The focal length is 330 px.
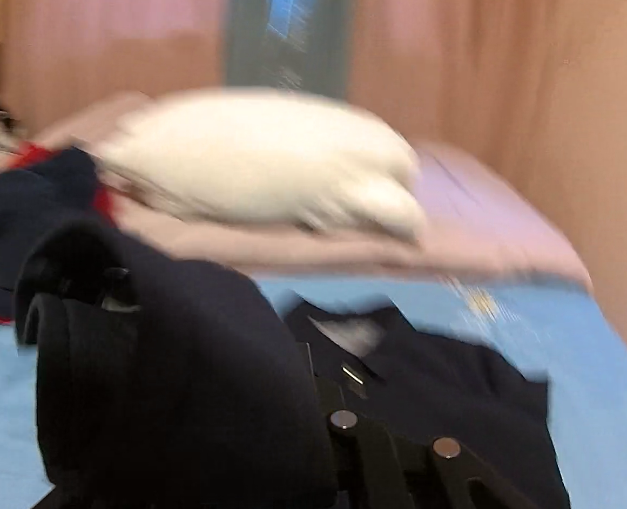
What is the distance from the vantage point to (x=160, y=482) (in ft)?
0.186

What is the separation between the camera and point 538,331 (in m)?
0.551

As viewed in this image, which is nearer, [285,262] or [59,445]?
[59,445]

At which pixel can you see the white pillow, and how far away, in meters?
(265, 165), 0.516 meters

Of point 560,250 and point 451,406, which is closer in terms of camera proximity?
point 451,406

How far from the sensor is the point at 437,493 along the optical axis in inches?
2.54

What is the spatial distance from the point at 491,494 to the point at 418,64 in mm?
1290

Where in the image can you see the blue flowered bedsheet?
[600, 360]

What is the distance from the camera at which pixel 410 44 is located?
1.000 m

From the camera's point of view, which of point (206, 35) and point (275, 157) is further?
point (206, 35)

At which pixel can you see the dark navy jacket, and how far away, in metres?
(438, 403), 0.379 metres

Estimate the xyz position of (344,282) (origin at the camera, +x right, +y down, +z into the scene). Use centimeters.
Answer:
(5.6, 5.1, 60.8)

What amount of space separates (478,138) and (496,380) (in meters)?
1.119

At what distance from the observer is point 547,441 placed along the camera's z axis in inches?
12.44

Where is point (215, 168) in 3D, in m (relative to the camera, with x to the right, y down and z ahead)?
(-0.153, -0.139, 0.503)

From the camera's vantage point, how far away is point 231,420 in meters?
0.065

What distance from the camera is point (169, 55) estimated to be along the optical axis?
896mm

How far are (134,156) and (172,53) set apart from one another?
65.7cm

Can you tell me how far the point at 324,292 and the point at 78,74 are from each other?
3.645 ft

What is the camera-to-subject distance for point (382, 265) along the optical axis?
595 mm
